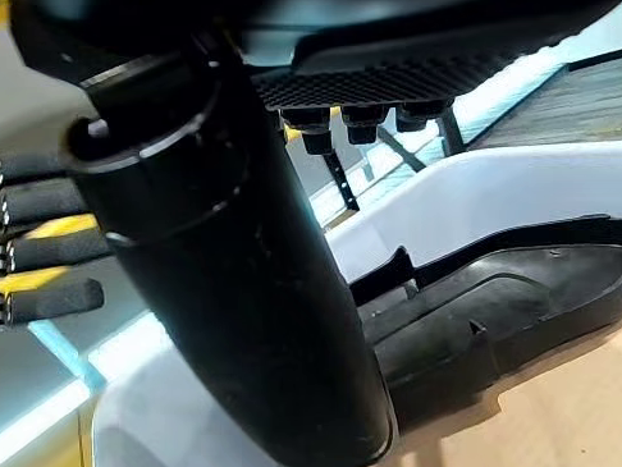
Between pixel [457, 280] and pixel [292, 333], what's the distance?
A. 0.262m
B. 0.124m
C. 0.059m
A

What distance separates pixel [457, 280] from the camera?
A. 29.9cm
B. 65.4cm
A

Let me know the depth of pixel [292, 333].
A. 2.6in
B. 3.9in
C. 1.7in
A

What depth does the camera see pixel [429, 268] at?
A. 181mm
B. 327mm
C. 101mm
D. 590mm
B

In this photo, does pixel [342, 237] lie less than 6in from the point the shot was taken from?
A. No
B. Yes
A

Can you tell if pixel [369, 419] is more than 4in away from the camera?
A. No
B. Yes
A

